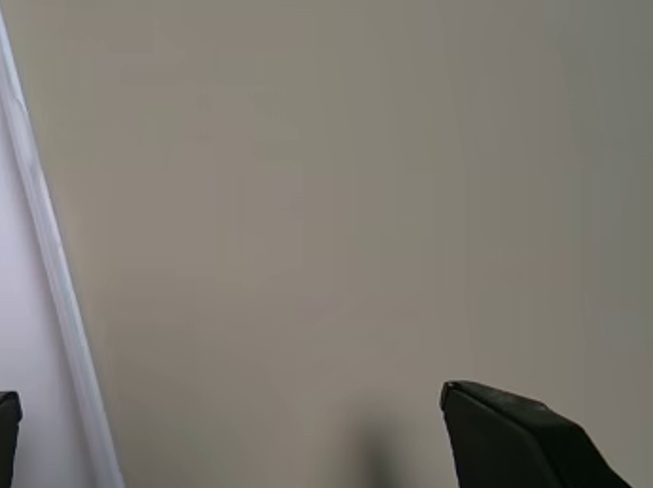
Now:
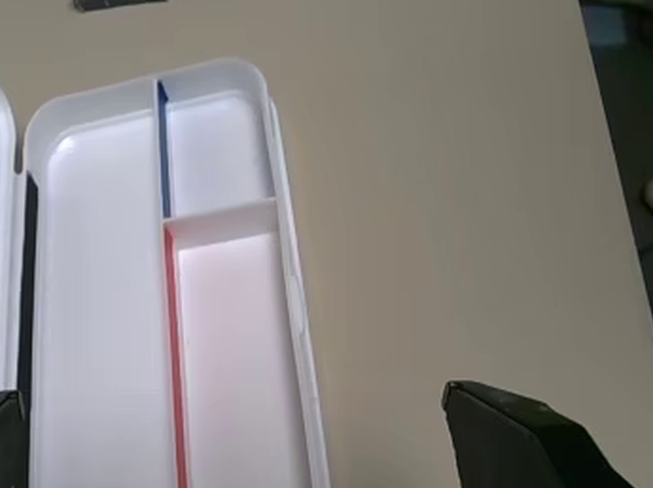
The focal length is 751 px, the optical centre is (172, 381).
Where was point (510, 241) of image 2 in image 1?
[606, 257]
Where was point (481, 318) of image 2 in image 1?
[548, 342]
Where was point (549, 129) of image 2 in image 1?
out of view
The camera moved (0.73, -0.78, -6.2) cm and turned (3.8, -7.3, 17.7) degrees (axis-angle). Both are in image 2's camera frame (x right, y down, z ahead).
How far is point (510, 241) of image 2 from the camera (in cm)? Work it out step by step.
Match in image 1: (606, 257)
Lens distortion: small
Corrected for the turn = (606, 257) rotated by (-3.8, 7.3, -17.7) degrees = (678, 150)
Parallax in x = 678 - 510 = 168 px
Pixels from centre = 678 - 172 = 506 px
Depth = (focal length · move right - pixels from centre · move ahead) / parallax = (751 · 0.73 - 506 · (-6.2)) / 168 = (548.23 - (-3137.2)) / 168 = 3685.43 / 168 = 21.9 cm
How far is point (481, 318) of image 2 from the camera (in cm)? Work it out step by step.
Match in image 1: (548, 342)
Lens distortion: small
Corrected for the turn = (548, 342) rotated by (-3.8, 7.3, -17.7) degrees = (647, 255)
Parallax in x = 647 - 481 = 166 px
Pixels from centre = 647 - 172 = 475 px
Depth = (focal length · move right - pixels from centre · move ahead) / parallax = (751 · 0.73 - 475 · (-6.2)) / 166 = (548.23 - (-2945)) / 166 = 3493.23 / 166 = 21.0 cm
